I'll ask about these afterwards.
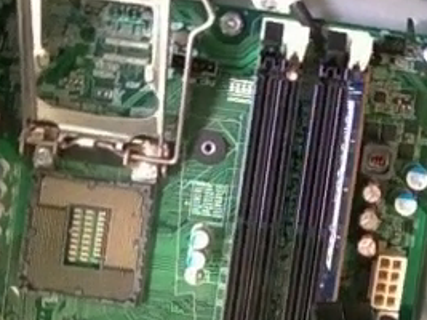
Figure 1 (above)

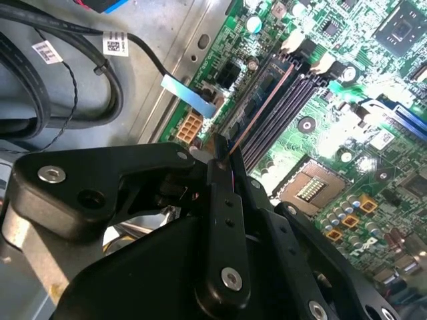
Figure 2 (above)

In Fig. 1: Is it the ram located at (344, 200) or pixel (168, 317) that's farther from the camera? Pixel (168, 317).
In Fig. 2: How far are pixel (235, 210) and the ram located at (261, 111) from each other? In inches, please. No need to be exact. 3 inches.
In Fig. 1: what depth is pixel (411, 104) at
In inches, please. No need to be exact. 8 inches.
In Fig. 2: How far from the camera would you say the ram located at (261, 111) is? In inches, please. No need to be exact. 6 inches.
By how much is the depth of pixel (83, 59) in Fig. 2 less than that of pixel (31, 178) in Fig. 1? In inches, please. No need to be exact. 2 inches.
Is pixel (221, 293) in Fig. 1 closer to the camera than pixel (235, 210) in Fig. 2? Nope.
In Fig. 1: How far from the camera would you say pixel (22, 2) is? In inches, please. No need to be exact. 8 inches.
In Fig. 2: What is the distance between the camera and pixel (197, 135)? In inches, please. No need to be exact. 7 inches.
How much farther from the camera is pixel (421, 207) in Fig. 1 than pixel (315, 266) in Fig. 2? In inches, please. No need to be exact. 5 inches.
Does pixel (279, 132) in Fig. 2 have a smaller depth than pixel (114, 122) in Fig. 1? Yep.
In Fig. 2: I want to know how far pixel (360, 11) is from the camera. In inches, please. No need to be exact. 6 inches.
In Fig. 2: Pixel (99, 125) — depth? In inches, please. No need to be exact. 7 inches.
